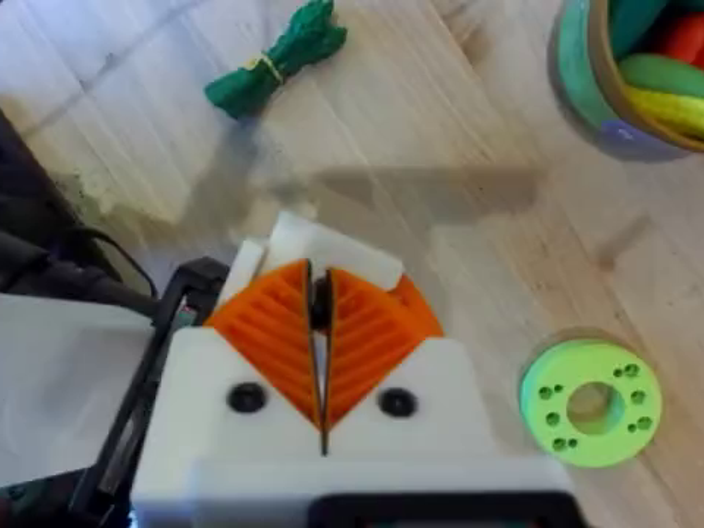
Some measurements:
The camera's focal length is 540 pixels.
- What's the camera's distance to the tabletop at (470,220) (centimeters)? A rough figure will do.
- 38 cm
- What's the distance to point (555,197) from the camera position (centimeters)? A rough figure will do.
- 37 cm
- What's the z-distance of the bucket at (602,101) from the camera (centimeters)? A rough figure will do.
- 30 cm
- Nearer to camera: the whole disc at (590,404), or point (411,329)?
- point (411,329)
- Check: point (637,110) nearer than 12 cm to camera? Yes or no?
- no
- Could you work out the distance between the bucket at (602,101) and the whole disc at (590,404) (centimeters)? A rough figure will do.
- 21 cm
